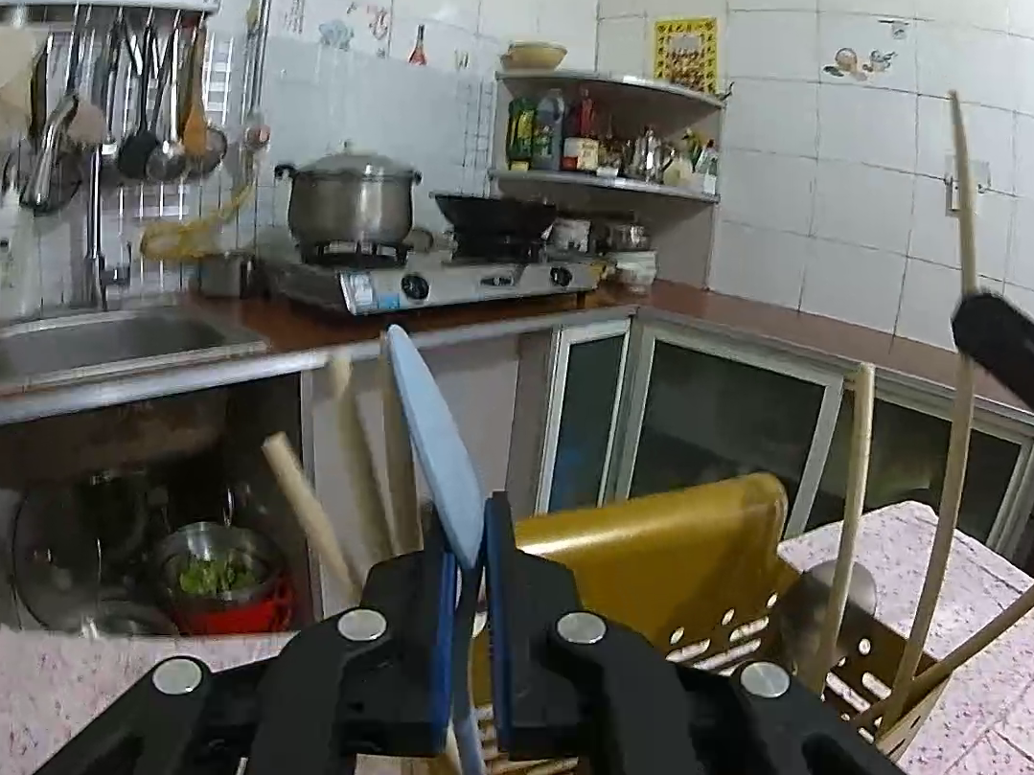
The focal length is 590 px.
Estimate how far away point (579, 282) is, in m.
1.344
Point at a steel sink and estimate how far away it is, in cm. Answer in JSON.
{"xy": [87, 342], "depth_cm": 82.8}
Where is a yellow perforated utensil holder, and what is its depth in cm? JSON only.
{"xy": [653, 524], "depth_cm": 15.1}
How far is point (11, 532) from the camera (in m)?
0.984
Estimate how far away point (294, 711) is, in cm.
6.1
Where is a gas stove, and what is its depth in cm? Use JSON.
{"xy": [432, 280], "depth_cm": 103.9}
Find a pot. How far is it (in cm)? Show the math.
Location: (356, 198)
Edge pixels: (289, 199), (411, 196)
Span in pixels = √((411 − 289)² + (199 − 196)²) = 122 px
Physical span ≈ 23.0 cm
Distance = focal length × physical span ÷ span in pixels = 590 × 23.0 ÷ 122 = 111.2 cm
